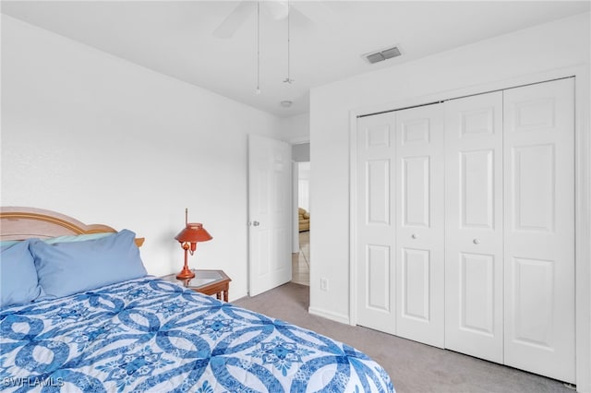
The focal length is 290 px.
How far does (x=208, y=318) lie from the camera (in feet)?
4.46

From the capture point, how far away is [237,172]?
346cm

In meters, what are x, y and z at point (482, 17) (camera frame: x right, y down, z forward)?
(1.24, -1.18, 1.89)

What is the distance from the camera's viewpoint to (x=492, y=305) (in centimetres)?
213

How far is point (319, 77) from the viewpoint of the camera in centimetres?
278

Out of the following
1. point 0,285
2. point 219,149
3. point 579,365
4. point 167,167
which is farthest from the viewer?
point 219,149

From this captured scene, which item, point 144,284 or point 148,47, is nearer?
point 144,284

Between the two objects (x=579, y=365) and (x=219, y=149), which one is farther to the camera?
(x=219, y=149)

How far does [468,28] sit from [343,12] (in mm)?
921

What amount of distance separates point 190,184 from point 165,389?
229 centimetres

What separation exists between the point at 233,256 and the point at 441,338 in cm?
225

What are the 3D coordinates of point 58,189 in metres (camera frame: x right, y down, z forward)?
(-1.71, -0.05, 2.06)

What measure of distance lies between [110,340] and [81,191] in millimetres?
1469

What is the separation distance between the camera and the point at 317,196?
302cm

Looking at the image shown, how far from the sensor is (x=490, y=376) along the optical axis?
1958mm

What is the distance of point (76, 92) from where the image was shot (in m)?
2.15

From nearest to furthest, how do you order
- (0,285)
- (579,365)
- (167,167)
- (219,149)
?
(0,285), (579,365), (167,167), (219,149)

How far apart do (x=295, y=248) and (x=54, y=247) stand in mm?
4722

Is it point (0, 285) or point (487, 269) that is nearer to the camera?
point (0, 285)

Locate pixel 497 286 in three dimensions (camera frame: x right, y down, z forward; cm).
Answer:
(149, 67, 211)

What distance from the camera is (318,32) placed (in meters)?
2.04

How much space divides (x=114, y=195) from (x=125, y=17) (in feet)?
4.32

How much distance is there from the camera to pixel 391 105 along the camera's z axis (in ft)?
8.38
